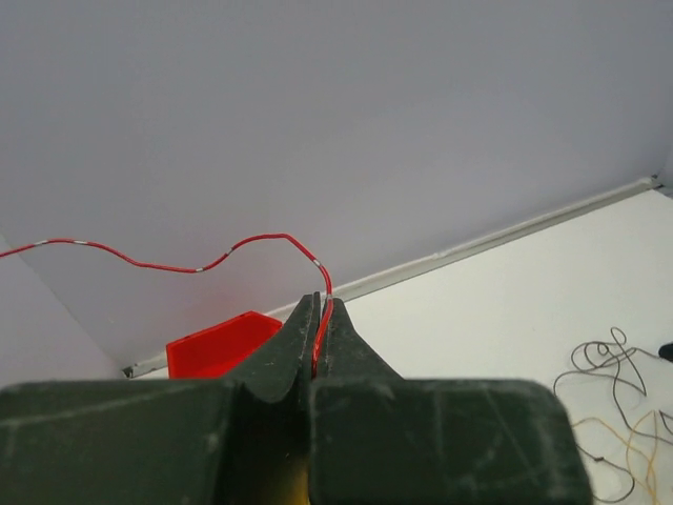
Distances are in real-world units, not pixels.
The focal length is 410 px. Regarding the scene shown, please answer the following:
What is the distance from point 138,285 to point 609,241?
832mm

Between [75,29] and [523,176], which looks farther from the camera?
[523,176]

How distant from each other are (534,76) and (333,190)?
36.5cm

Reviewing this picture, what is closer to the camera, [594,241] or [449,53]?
[449,53]

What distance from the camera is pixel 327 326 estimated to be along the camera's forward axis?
0.361 feet

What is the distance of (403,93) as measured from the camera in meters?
0.588

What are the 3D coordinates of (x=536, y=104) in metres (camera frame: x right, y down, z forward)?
(0.329, -0.256, 0.680)

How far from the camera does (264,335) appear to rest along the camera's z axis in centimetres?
67.5

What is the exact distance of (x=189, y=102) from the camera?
1.641 feet

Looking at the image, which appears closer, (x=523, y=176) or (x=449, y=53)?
(x=449, y=53)

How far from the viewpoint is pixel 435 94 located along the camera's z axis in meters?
0.607

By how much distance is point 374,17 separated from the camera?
51.2 centimetres

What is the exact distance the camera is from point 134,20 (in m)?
0.431

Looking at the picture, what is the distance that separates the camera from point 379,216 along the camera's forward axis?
712mm

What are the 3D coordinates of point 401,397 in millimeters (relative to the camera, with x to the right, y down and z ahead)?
(5, 11, 33)

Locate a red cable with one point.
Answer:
(264, 238)

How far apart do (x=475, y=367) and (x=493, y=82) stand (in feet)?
1.424

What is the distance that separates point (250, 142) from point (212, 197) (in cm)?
9.7
